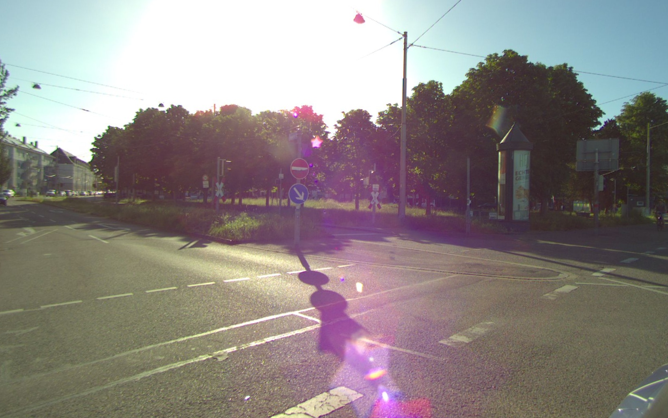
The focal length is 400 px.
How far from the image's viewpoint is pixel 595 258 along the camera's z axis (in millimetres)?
10982

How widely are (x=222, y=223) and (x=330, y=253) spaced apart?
626 cm

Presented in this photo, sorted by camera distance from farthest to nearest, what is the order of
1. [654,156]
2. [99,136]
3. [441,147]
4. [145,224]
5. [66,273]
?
[99,136], [654,156], [441,147], [145,224], [66,273]

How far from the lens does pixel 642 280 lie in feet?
25.9

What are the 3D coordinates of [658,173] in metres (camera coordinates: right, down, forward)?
(39.24, -4.14, 50.35)

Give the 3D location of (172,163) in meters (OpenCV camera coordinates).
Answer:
(-17.49, -4.76, 42.74)

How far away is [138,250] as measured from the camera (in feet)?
36.0

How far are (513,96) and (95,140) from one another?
67.5m

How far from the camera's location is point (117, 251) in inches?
424

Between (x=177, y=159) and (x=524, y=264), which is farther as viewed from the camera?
(x=177, y=159)

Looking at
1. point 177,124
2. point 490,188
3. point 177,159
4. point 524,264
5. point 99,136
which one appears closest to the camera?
point 524,264

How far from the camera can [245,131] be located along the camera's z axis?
36.6 meters

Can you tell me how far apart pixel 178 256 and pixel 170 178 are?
1730 inches

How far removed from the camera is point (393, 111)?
95.7ft

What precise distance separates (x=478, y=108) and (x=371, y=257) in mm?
24074

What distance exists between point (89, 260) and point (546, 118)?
29.1m

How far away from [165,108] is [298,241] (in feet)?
141

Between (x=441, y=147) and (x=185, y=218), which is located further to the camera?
(x=441, y=147)

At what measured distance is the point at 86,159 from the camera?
6624 centimetres

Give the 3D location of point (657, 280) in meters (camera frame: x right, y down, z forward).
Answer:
(6.04, 1.28, 7.84)

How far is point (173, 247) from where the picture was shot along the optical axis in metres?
11.6

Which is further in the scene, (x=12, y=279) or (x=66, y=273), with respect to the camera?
(x=66, y=273)

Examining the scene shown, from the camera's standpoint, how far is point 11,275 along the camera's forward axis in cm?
755
